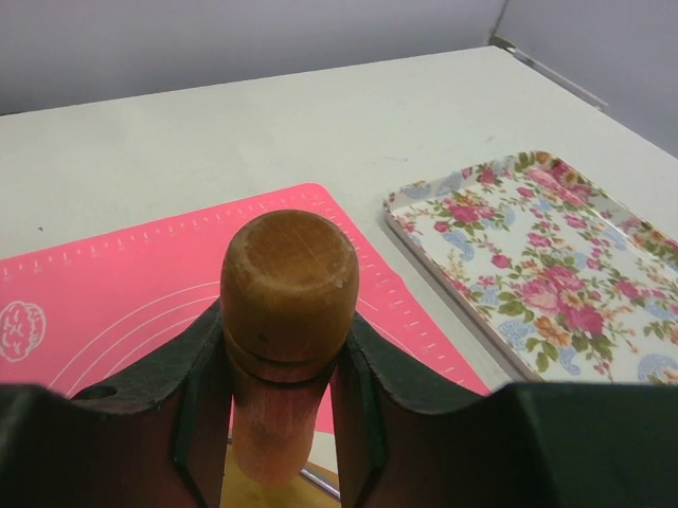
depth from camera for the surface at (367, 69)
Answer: 593 mm
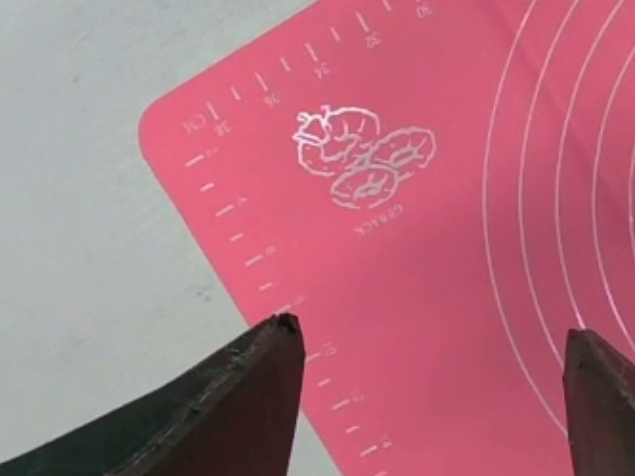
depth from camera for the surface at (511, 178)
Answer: 269 mm
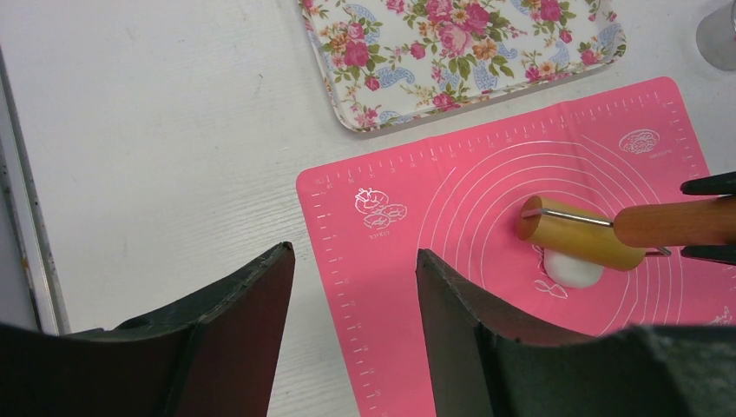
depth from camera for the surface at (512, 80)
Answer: 358 mm
